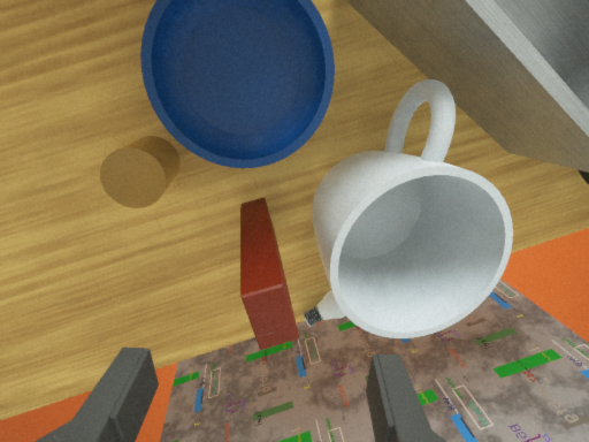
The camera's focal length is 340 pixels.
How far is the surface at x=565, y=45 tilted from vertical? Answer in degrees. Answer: about 90 deg
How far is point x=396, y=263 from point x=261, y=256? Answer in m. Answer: about 0.120 meters
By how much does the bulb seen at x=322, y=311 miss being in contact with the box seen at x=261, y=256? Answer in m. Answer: about 0.059 meters
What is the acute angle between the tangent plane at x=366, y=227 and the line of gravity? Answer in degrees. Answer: about 90 deg
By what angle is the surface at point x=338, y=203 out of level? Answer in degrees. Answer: about 87 deg
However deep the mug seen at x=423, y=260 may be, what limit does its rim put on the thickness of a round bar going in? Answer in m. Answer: about 0.084 meters
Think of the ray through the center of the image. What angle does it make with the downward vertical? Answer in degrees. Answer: about 23 deg
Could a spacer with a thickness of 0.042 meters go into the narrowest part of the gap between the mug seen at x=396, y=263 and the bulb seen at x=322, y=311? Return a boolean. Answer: false
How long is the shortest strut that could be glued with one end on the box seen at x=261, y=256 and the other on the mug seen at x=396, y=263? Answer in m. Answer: about 0.020 meters
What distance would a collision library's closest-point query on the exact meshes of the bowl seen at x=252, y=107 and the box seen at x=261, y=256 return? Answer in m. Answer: about 0.025 meters
